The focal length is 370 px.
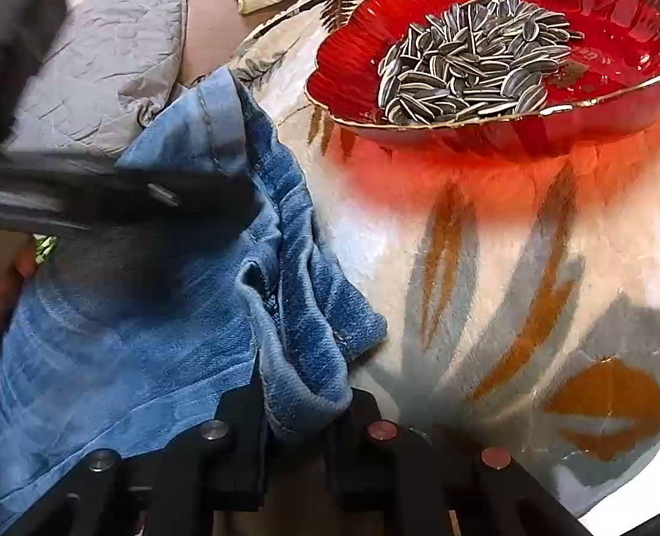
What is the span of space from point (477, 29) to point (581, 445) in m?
0.215

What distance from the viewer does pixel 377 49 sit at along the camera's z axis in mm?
200

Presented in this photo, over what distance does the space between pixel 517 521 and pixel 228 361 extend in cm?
10.9

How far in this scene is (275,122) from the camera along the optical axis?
280 mm

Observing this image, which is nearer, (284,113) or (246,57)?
(284,113)

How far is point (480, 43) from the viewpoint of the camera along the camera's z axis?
0.171 metres

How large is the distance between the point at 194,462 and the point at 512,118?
0.135 metres

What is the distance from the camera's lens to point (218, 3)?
1.751 feet

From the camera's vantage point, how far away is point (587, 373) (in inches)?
3.46

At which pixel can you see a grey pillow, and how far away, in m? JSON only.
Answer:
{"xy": [105, 63], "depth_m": 0.453}

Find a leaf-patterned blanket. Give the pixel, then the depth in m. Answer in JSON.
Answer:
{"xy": [558, 269], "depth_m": 0.104}

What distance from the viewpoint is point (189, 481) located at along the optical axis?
0.198 ft

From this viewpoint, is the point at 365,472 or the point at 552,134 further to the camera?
the point at 552,134

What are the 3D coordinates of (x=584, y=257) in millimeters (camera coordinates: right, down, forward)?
(84, -3, 101)

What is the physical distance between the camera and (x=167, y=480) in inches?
2.34

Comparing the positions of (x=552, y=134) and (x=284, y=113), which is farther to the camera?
(x=284, y=113)

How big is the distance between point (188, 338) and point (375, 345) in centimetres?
7.3

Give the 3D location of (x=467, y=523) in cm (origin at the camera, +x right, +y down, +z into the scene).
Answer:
(3.2, 5.7, 6.5)

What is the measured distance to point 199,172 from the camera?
124 millimetres
